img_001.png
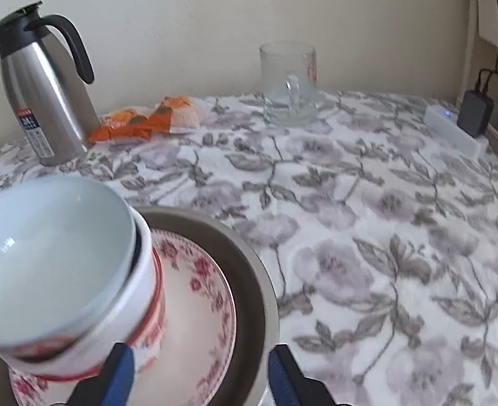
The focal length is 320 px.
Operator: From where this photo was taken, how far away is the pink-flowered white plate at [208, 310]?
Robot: It's roughly 8.6 inches from the lens.
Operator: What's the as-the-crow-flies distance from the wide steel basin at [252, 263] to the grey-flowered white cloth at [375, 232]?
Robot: Approximately 6.2 inches.
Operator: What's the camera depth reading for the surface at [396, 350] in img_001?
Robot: Roughly 8.8 inches.
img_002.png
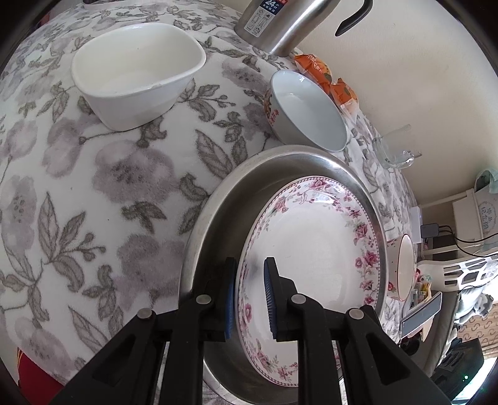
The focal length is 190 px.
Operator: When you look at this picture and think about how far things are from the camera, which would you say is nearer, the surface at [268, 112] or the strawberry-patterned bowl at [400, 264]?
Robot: It's the surface at [268, 112].
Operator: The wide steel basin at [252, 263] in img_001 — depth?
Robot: 8.7 inches from the camera.
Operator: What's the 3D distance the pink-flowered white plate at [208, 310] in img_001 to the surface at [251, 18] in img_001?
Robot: Roughly 20.1 inches in a straight line.
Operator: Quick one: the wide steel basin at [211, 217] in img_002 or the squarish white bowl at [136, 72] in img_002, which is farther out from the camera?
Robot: The squarish white bowl.
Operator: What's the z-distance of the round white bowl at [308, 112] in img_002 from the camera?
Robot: It's about 8.2 inches away.
